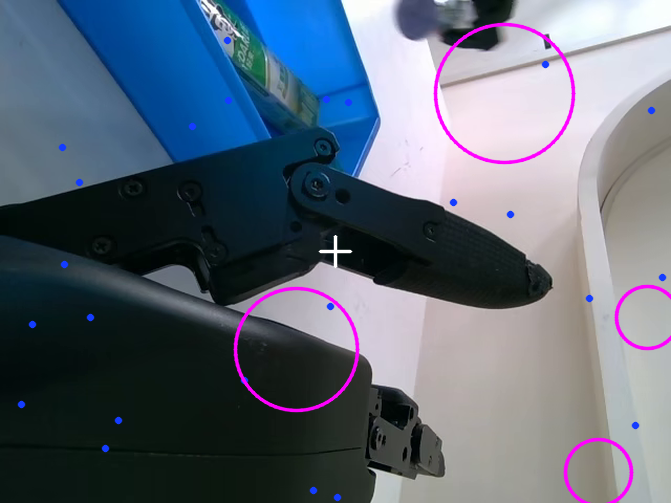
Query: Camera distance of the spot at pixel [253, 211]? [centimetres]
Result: That's 8.1 cm.
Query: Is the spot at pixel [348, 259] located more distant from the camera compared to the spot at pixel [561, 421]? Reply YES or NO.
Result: NO.
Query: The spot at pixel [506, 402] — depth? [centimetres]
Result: Maybe 56.6 cm.
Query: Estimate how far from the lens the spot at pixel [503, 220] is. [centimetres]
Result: 70.2 cm or so.
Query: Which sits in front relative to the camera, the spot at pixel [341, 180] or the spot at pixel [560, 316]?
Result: The spot at pixel [341, 180] is the nearer one.
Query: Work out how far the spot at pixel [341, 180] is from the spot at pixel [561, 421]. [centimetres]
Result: 57.3 cm
